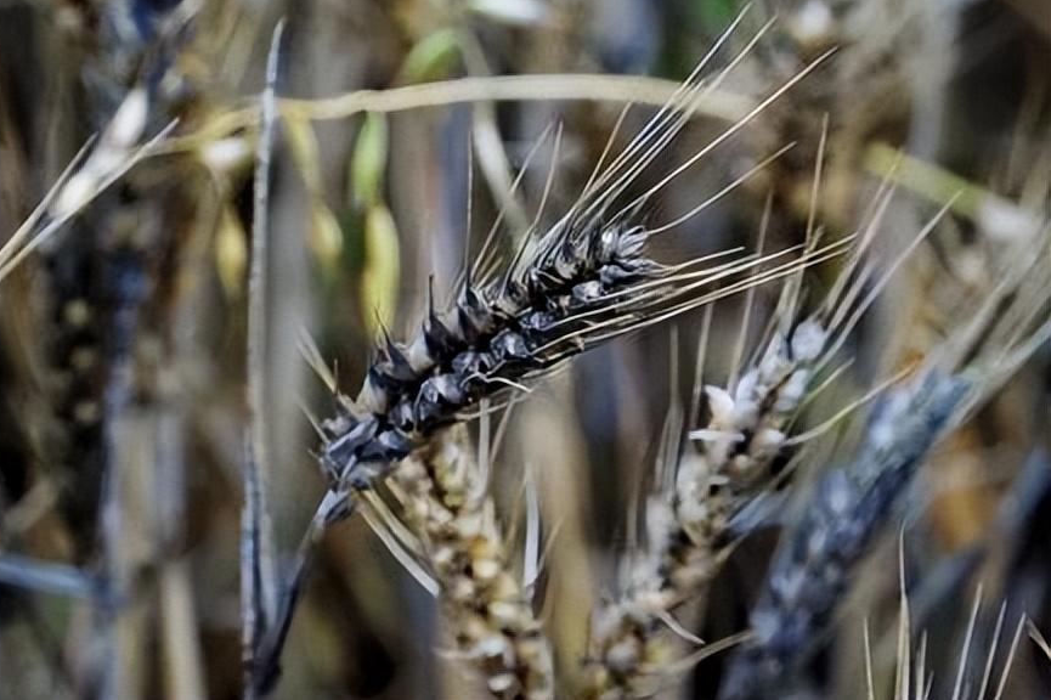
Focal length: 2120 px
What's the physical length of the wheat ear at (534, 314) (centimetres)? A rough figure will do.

12cm

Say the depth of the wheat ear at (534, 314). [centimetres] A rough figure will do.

42cm

